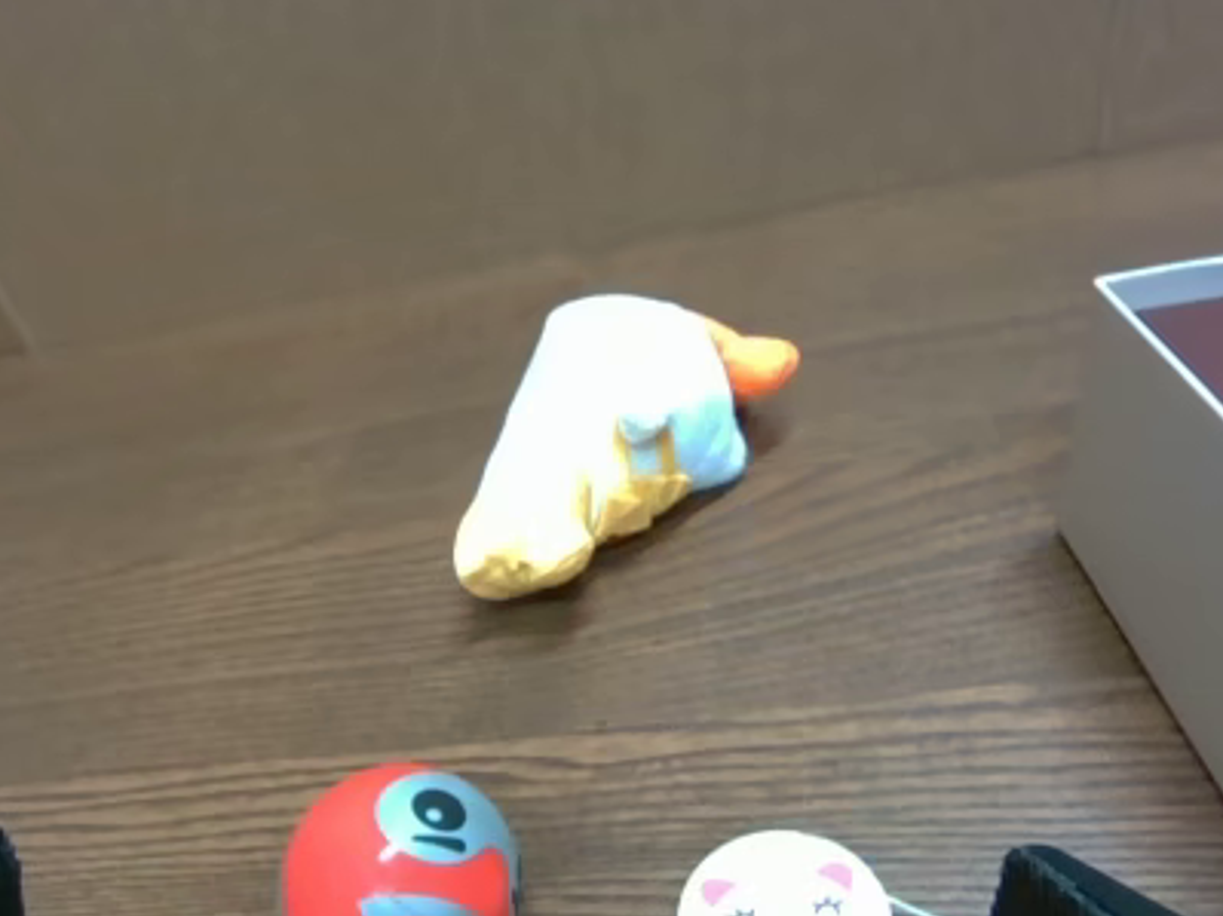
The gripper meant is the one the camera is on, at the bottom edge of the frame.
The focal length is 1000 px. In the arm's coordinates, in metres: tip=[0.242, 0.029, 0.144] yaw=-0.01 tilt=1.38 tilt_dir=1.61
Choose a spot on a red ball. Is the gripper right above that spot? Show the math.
Red ball: at (403, 862)
Spot straight below the gripper: below the picture
Error right in the picture ≈ -0.047 m
Error up in the picture ≈ 0.076 m
Picture right, in the arm's axes = (cos(yaw), sin(yaw)) = (cos(-0.01), sin(-0.01)) = (1.000, -0.010)
Picture up, in the arm's axes = (-sin(yaw), cos(yaw)) = (0.010, 1.000)
Move = error right · picture right + error up · picture up = -0.047 · (1.000, -0.010) + 0.076 · (0.010, 1.000) = (-0.046, 0.076) m
Goal = tip + move = (0.242, 0.029) + (-0.046, 0.076) = (0.196, 0.105) m
Length of the move = √((-0.046)² + 0.076²) = 0.089 m
Lined up (within 0.02 m)? 0.089 ≥ 0.02, so no
